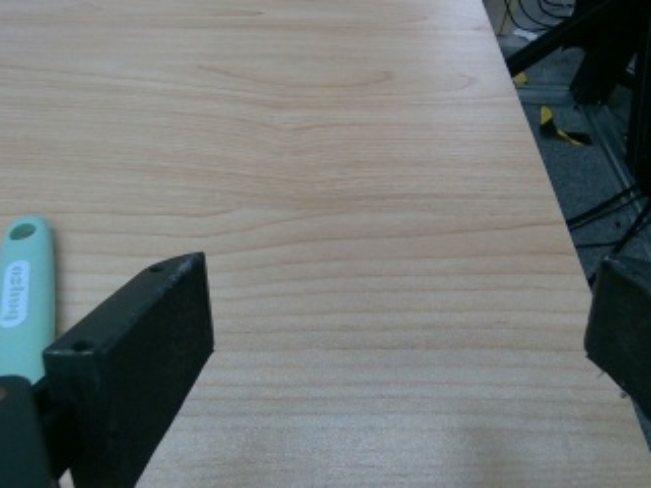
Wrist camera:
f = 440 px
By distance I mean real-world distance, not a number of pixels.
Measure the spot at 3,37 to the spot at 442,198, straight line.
Estimated: 24.5 centimetres.
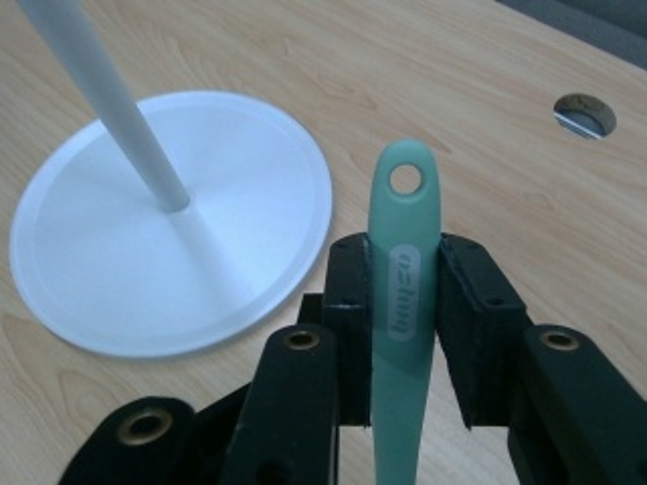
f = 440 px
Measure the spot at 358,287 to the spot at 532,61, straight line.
Estimated: 37.5 centimetres.
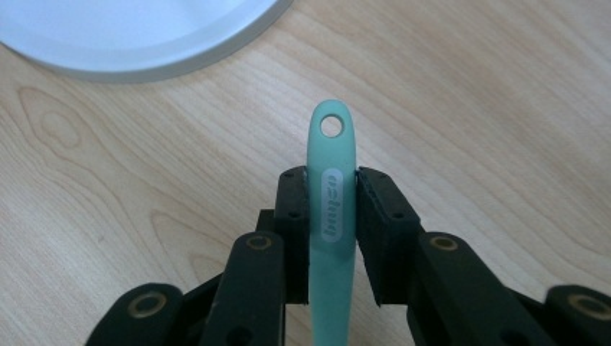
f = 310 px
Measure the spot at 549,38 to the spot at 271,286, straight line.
Estimated: 19.1 centimetres.
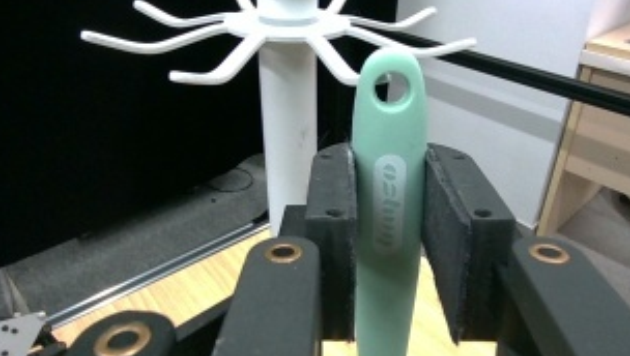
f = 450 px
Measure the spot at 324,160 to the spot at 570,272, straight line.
Estimated: 5.3 centimetres.
